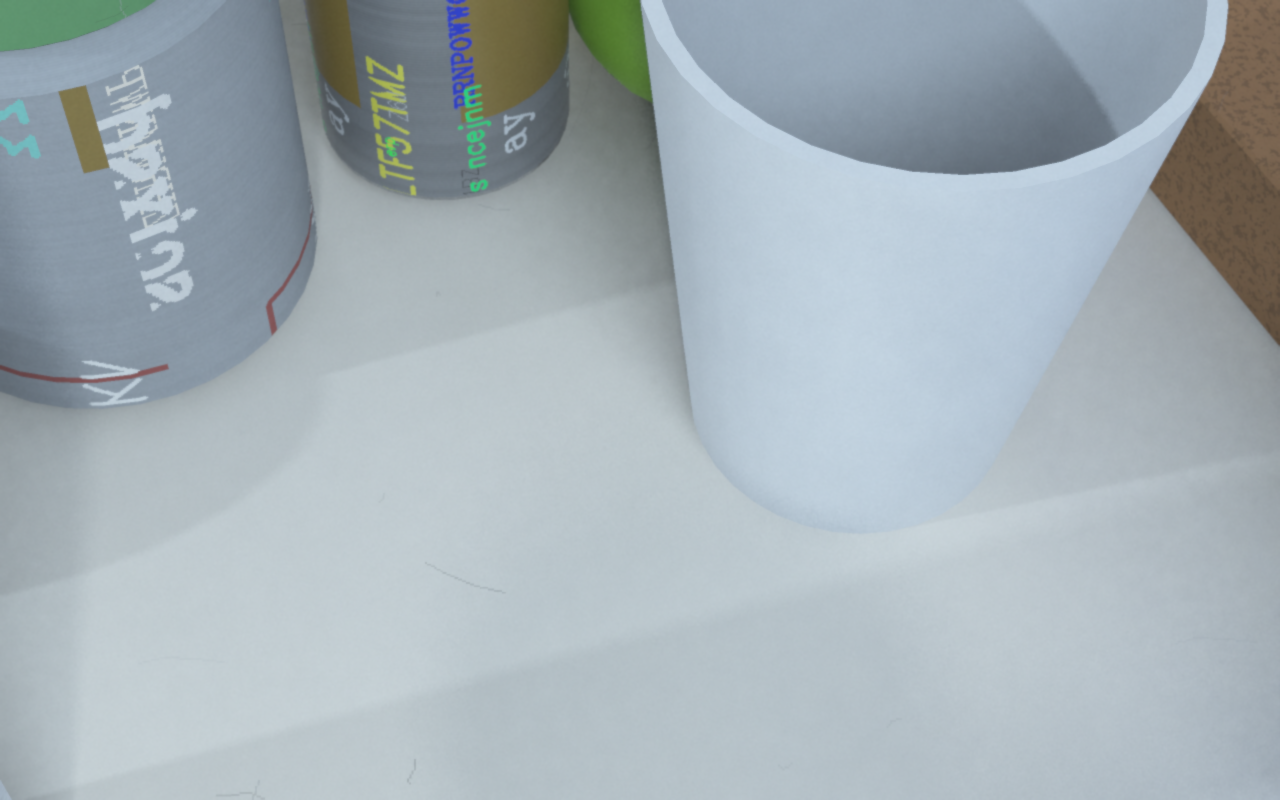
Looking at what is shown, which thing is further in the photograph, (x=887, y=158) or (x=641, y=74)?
(x=641, y=74)

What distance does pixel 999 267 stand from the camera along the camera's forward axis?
285mm

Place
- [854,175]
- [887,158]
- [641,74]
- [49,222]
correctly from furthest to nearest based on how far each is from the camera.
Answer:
[641,74]
[887,158]
[49,222]
[854,175]

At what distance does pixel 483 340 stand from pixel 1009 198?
0.479 ft

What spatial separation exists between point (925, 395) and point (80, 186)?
143 mm

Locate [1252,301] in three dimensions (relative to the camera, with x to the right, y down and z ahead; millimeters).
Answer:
(124, -20, 394)

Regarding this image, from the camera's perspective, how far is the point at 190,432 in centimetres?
37.4

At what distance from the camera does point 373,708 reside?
0.341 metres

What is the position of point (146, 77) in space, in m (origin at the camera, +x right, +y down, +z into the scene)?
(-0.078, -0.051, 0.309)

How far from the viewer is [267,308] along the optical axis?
37.3 centimetres

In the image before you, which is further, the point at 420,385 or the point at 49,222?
the point at 420,385

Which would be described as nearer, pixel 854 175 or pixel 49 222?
pixel 854 175

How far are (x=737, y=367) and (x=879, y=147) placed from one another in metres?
0.065

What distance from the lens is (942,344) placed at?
30.3 cm

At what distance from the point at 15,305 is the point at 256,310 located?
46 mm

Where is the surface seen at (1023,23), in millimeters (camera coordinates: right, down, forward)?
(66, -65, 337)

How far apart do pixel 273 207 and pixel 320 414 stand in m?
0.043

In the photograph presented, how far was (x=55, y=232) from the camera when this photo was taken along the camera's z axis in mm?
327

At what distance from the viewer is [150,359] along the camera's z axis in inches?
14.19

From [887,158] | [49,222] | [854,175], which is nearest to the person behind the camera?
[854,175]

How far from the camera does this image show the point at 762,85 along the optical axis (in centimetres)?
35.0

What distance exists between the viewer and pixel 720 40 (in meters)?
0.334
